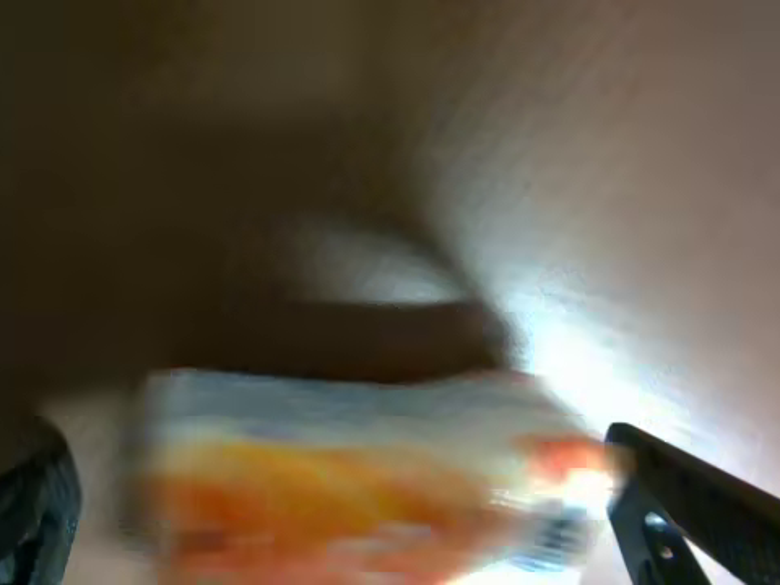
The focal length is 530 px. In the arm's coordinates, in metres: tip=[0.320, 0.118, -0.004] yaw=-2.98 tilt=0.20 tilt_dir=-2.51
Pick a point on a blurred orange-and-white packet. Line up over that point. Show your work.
Blurred orange-and-white packet: pixel (343, 473)
Where the gripper would land: (320, 483)
Gap right in the image ≈ 0.002 m
Gap up in the image ≈ 0.010 m
Image right, in the arm's axes = (cos(yaw), sin(yaw)) = (cos(-2.98), sin(-2.98)) = (-0.987, -0.161)
Image up, in the arm's axes = (-sin(yaw), cos(yaw)) = (0.161, -0.987)
Move = gap right × image right + gap up × image up = 0.002 × (-0.987, -0.161) + 0.010 × (0.161, -0.987) = (0.000, -0.010) m
Target = tip + move = (0.320, 0.118) + (0.000, -0.010) = (0.320, 0.108) m
Distance to move = √(0.000² + (-0.010)²) = 0.010 m
Lined up to begin with (within 0.02 m)? 0.010 < 0.02, so yes
